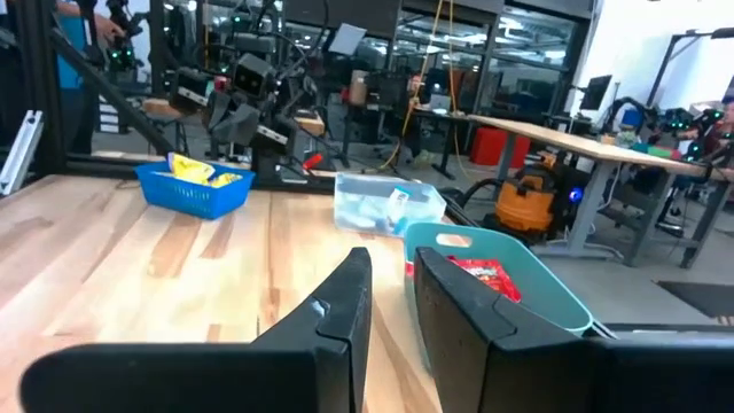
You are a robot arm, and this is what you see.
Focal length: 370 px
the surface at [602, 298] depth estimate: 231cm.
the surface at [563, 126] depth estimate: 422cm.
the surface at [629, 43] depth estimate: 424cm.
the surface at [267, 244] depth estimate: 52cm.
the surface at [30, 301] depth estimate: 34cm.
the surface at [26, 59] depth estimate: 57cm.
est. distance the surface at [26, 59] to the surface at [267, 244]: 48cm.
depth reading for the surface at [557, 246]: 293cm.
